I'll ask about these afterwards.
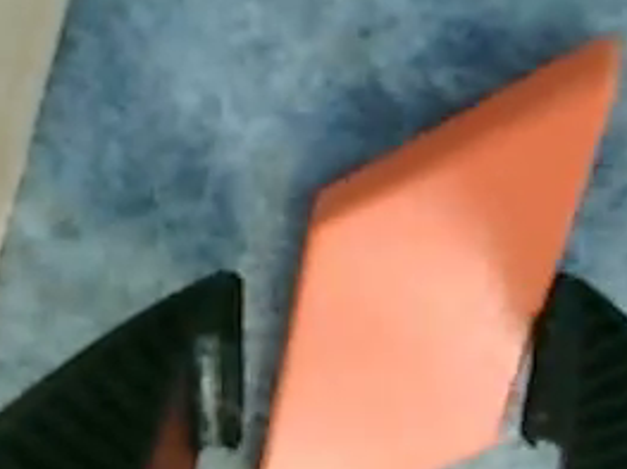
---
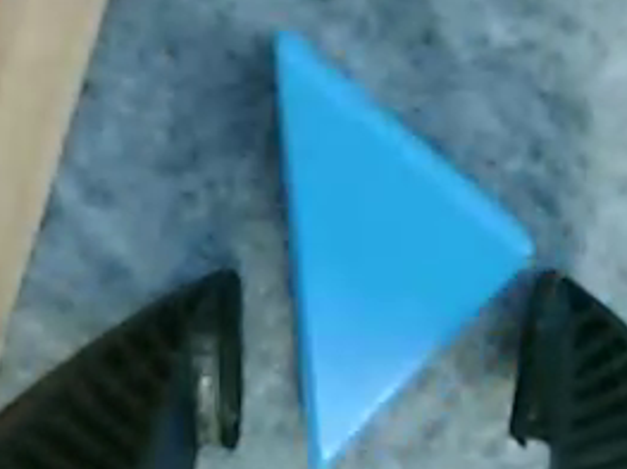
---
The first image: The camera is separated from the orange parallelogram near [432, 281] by 11.1 cm.
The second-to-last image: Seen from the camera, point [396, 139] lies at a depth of 11.2 cm.
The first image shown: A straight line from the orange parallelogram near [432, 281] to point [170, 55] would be 3.6 cm long.
